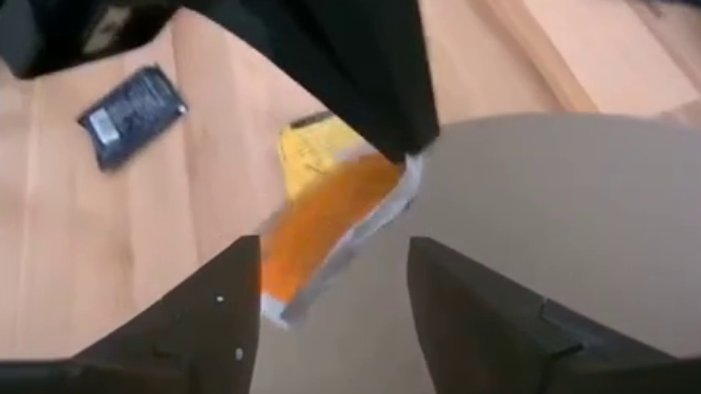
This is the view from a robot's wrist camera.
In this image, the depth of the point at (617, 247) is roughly 23.9 cm.
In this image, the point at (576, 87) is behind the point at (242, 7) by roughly 16.6 cm.
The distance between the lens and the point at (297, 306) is 11.8 cm.
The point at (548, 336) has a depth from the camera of 6.9 cm.
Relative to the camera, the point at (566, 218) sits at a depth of 25.0 cm.
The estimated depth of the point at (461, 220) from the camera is 26.3 cm.
